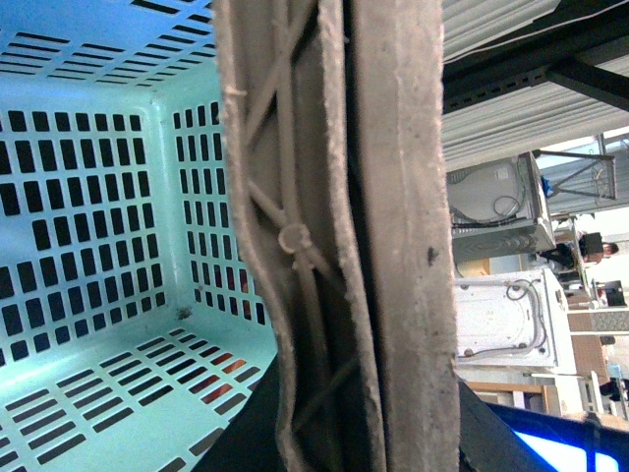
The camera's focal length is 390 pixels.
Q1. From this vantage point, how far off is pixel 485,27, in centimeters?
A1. 60.8 cm

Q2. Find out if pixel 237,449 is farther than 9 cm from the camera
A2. no

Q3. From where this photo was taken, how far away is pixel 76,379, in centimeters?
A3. 28.7 cm

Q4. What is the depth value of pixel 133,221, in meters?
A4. 0.320 m

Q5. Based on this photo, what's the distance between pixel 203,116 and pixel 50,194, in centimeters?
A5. 12.2 cm

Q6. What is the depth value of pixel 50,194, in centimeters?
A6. 27.2 cm

